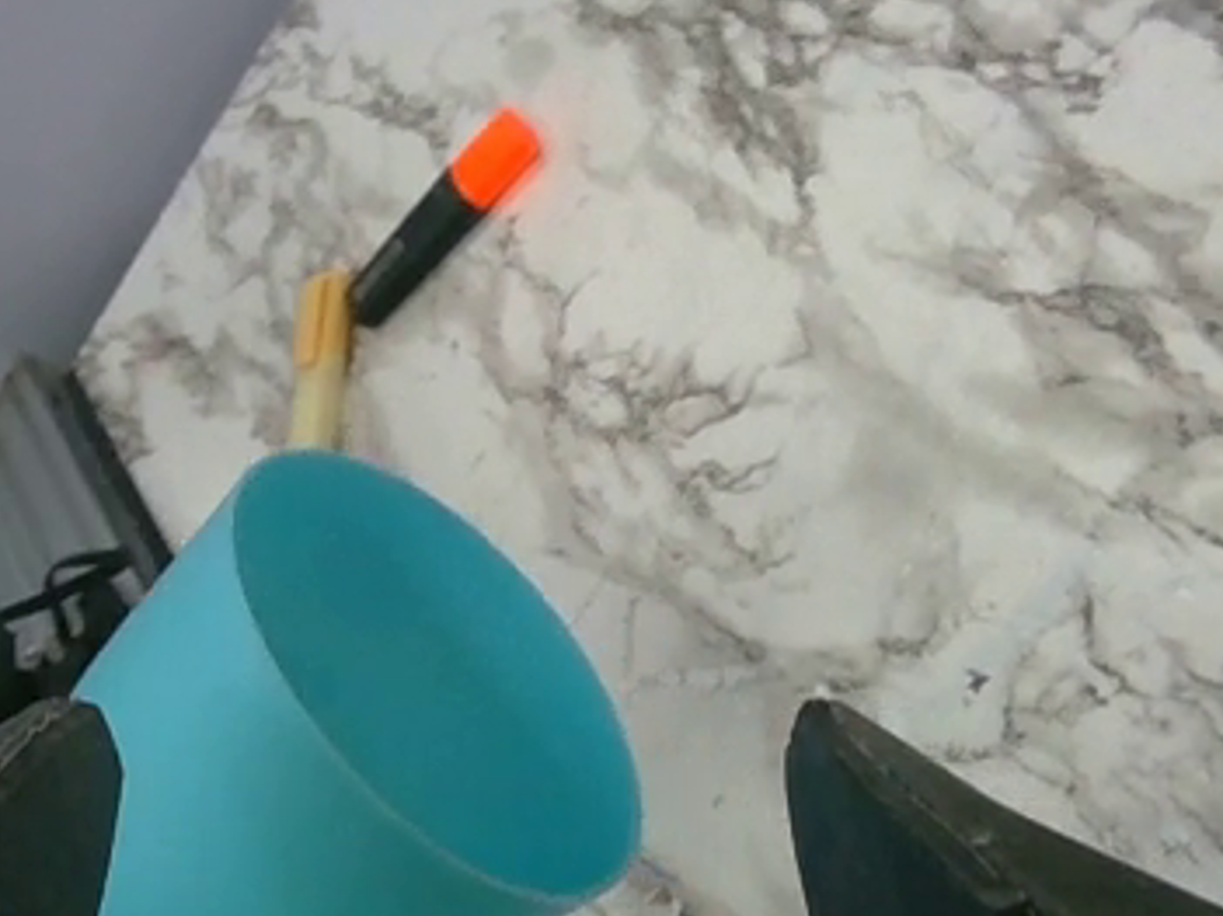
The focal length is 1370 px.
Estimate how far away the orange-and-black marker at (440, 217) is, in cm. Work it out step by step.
Physical size ≈ 10.5 cm
Endpoints: (353, 309), (529, 125)
Size in the image = √((529 - 353)² + (309 - 125)²) = 255 px
Depth = focal length · physical size / size in the image = 1370 · 10.5 / 255 = 56.4 cm
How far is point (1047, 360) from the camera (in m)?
0.37
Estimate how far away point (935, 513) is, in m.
0.38
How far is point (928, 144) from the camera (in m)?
0.41
